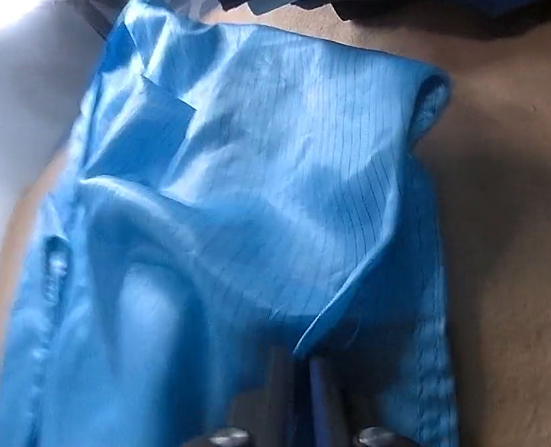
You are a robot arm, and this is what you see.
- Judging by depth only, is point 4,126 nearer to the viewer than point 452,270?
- no
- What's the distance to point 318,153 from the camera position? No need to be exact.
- 16cm
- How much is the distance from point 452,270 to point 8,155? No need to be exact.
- 82cm
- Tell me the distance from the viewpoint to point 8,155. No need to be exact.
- 67cm
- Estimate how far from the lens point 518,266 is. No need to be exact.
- 10cm
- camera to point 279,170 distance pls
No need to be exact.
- 18cm
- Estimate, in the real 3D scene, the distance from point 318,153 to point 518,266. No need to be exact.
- 9cm
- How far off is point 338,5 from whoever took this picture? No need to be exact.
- 21cm
